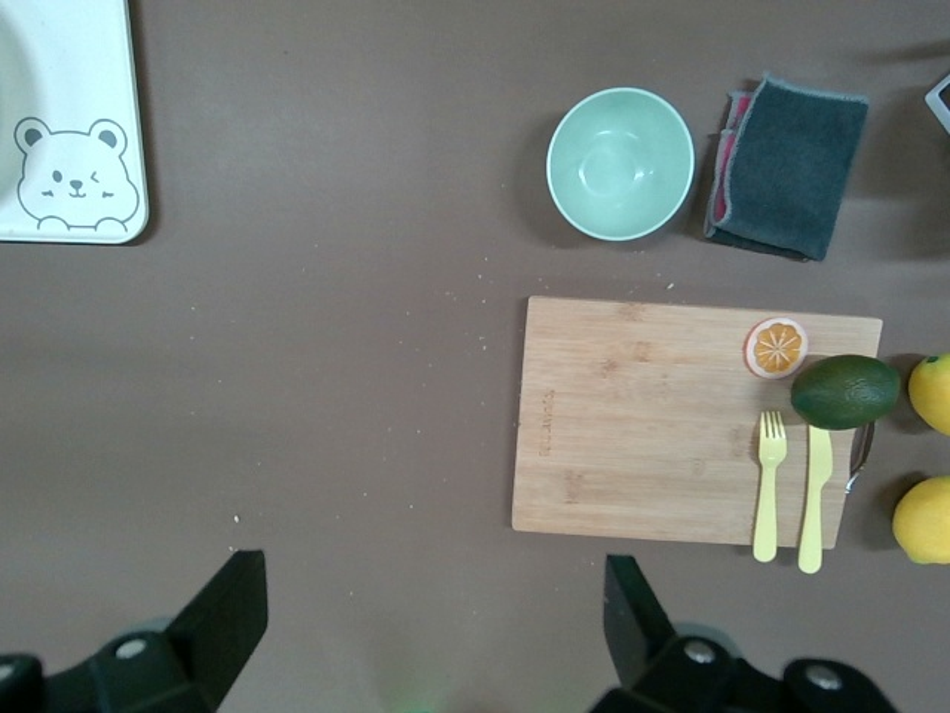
find the forward offset of the wooden cutting board at (644, 401) from the fingertips along the approach axis
Use millimetres.

384 millimetres

distance left right from fingers to the wooden cutting board at (644, 401) (millimetres)?

174 millimetres to the right

